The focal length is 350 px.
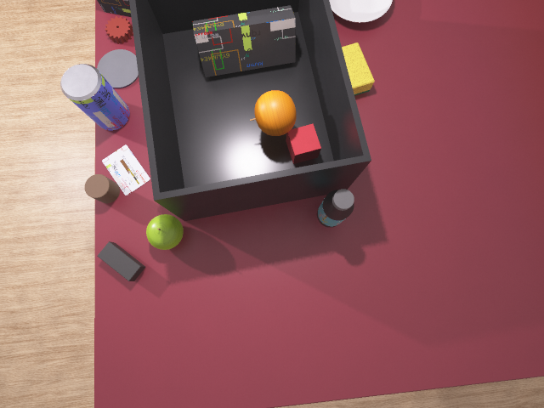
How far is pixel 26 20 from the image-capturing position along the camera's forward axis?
142.5 cm

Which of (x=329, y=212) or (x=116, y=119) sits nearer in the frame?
(x=329, y=212)

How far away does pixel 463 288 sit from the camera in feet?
2.00

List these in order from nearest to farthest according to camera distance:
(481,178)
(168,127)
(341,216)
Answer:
(341,216), (168,127), (481,178)

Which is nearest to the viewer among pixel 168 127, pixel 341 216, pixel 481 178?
pixel 341 216

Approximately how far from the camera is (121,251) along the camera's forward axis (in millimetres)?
596

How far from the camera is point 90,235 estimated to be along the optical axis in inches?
48.76

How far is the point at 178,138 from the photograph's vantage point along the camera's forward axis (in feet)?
2.18

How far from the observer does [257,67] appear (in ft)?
2.22

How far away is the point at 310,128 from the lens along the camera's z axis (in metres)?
0.62

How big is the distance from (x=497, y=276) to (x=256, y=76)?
1.896 ft

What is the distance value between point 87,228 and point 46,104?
528mm

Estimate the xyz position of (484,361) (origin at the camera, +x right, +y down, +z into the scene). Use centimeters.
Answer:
(35.4, 26.3, 58.3)

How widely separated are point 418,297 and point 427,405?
754mm

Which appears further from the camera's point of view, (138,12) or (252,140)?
(252,140)

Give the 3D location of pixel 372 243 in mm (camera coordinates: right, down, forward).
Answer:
(180, 71, 624)

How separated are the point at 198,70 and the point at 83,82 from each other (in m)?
0.22

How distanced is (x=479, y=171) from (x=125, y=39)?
0.74 m

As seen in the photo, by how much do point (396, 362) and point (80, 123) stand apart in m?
1.33

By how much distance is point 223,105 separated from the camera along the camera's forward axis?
2.223ft

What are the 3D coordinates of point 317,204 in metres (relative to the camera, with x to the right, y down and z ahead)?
(0.083, 0.001, 0.639)

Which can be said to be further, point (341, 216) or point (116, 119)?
point (116, 119)

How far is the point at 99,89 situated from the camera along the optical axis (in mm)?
558
